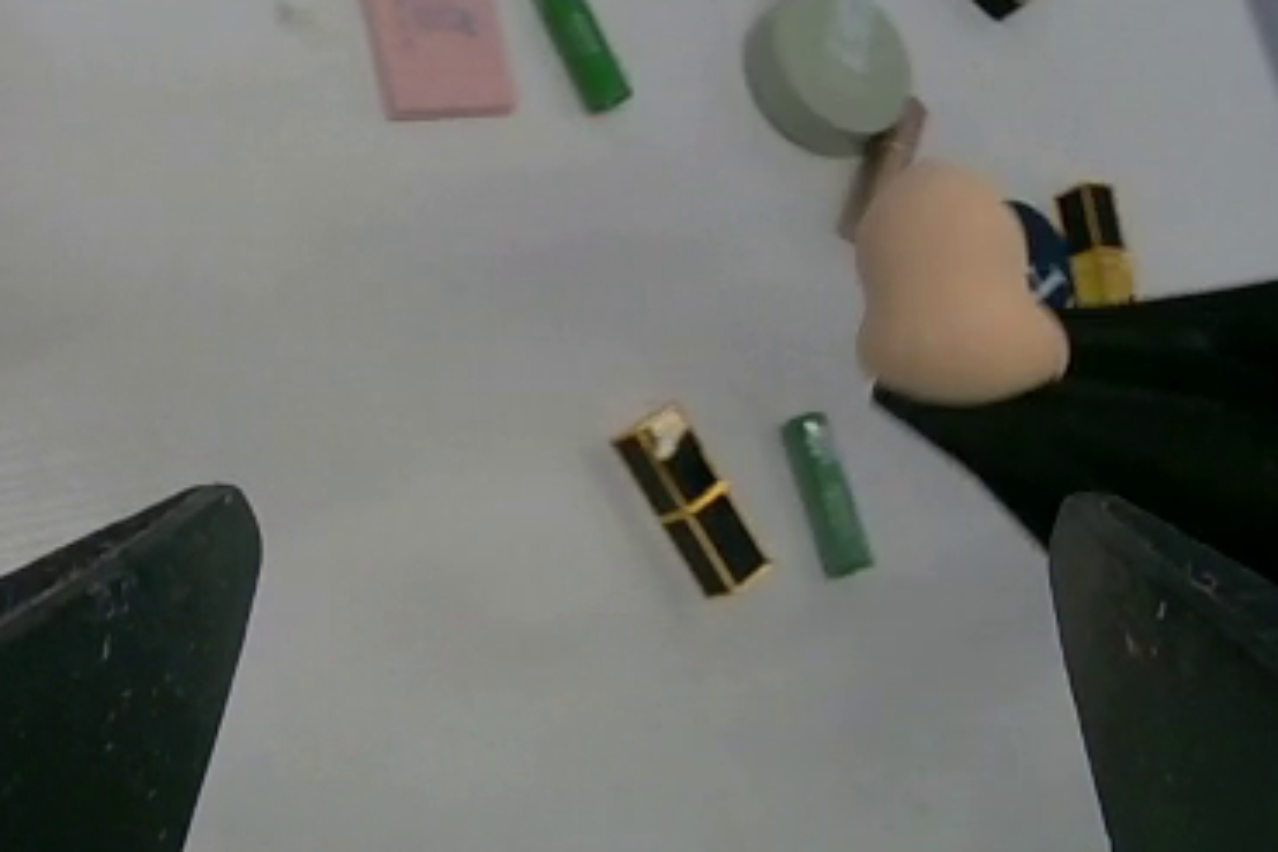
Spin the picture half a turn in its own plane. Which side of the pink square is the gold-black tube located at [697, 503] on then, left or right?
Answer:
left
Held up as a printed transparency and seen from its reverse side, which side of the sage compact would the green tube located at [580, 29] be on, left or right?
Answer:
right
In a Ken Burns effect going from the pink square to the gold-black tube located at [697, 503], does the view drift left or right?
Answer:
right
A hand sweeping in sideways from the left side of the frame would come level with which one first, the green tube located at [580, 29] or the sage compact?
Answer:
the green tube
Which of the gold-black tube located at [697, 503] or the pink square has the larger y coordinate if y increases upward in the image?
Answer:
the pink square
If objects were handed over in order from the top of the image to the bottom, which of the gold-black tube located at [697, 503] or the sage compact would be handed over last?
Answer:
the gold-black tube
